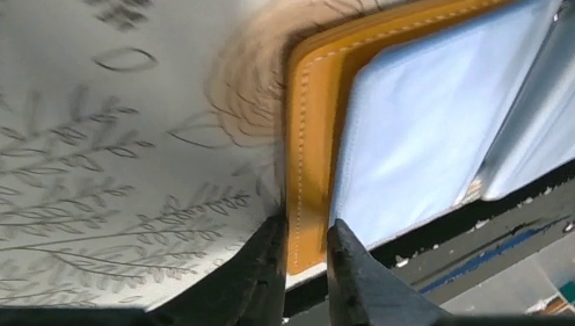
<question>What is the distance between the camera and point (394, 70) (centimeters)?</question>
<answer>About 10.9 cm.</answer>
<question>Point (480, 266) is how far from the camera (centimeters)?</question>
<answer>About 32.1 cm.</answer>
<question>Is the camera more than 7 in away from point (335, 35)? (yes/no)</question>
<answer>No.</answer>
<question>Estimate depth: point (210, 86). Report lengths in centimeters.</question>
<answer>About 9.6 cm.</answer>
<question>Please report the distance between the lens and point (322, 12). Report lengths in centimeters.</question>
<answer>About 9.5 cm.</answer>
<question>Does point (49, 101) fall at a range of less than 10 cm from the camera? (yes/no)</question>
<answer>Yes.</answer>
